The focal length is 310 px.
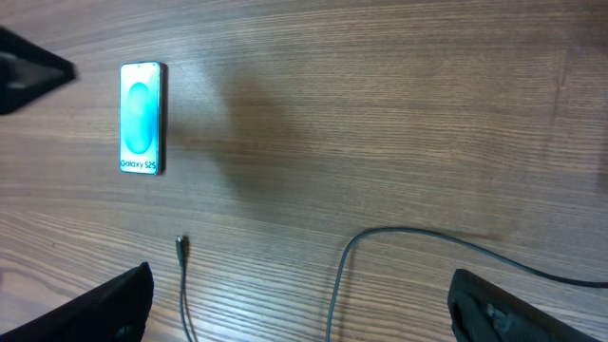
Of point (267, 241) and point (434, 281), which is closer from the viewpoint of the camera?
point (434, 281)

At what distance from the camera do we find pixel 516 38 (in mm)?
268

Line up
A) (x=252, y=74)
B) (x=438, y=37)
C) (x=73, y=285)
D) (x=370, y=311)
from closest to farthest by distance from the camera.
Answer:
1. (x=438, y=37)
2. (x=370, y=311)
3. (x=252, y=74)
4. (x=73, y=285)

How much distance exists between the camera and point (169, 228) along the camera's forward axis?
1.314 ft

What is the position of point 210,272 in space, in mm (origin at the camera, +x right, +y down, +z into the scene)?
(-112, 127, 382)

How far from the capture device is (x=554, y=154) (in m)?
0.261

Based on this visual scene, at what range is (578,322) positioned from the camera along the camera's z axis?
10.24 inches

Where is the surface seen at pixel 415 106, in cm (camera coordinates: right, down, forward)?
(11.1, -6.1, 29.7)

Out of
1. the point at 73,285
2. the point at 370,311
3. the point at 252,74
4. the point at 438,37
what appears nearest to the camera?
the point at 438,37

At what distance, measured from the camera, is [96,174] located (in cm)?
44.0

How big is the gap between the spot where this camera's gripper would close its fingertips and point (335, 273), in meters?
0.249

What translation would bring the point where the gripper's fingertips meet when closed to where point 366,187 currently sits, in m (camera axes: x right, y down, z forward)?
(0.067, -0.017, 0.220)

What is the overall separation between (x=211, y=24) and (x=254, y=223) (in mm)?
244

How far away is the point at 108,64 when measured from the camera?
42.6cm

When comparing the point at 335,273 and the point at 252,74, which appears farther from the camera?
the point at 252,74

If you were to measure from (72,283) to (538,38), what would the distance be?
0.657m

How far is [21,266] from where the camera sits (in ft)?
1.659

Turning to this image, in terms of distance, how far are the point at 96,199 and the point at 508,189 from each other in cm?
51.2

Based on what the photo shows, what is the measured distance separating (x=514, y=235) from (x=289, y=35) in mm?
296

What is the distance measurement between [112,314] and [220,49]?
0.345 meters

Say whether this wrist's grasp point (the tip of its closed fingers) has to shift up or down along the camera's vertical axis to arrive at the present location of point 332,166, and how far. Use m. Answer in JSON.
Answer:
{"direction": "up", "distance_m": 0.038}

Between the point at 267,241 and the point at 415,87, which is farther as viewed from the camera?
the point at 267,241

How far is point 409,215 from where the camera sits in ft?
0.990

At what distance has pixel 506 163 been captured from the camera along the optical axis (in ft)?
0.896

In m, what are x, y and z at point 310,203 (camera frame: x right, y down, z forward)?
(0.010, 0.036, 0.335)

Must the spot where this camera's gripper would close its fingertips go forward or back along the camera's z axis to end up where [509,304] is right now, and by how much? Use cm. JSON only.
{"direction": "back", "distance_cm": 2.5}

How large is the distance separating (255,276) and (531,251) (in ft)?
0.913
